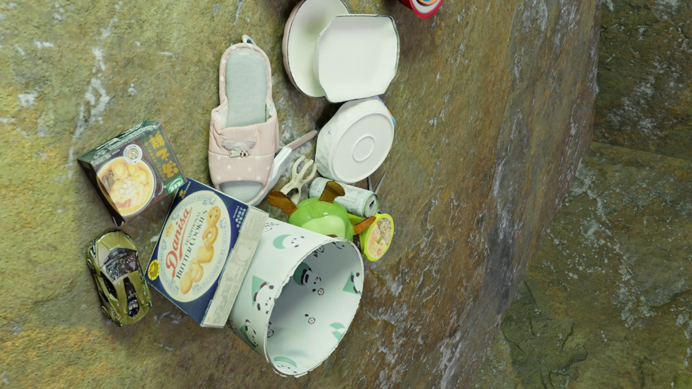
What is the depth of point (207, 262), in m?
0.733
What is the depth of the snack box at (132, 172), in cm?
71.5
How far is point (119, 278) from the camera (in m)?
0.721
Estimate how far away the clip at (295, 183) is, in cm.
100.3
